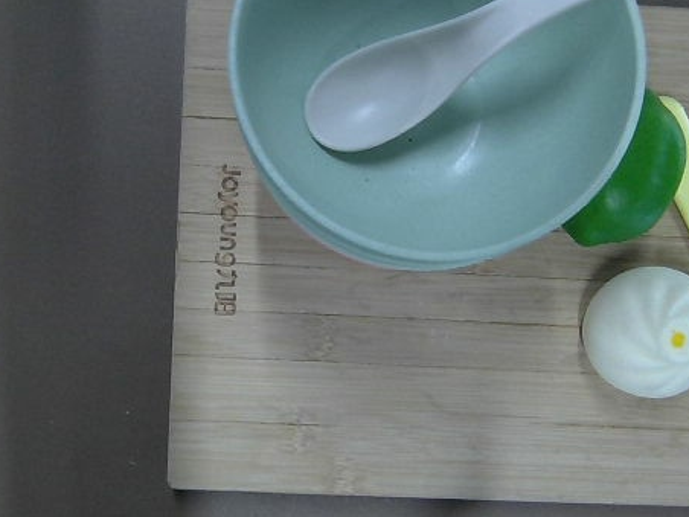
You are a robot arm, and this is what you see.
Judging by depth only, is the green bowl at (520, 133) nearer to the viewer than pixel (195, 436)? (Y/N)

Y

